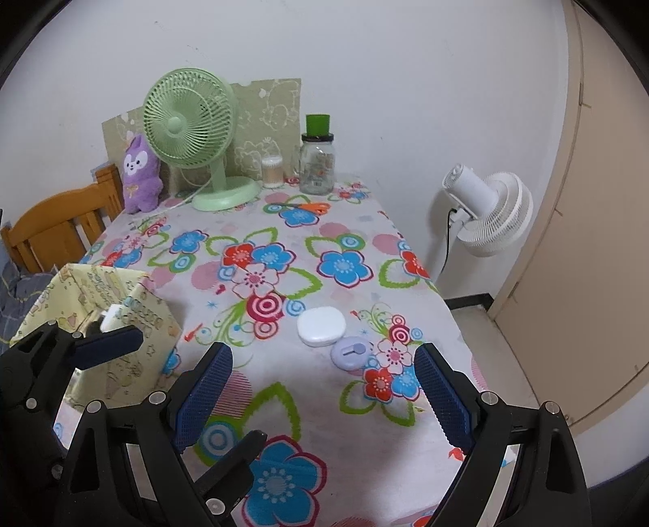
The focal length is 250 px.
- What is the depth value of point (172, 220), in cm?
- Close to 48.5 cm.
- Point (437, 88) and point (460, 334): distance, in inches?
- Around 26.6 in.
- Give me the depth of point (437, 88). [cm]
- Looks like 50.6 cm.
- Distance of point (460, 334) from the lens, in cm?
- Its depth is about 27.7 cm.
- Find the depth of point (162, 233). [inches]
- The camera is 17.4 in from point (162, 233).
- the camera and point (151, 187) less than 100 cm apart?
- yes
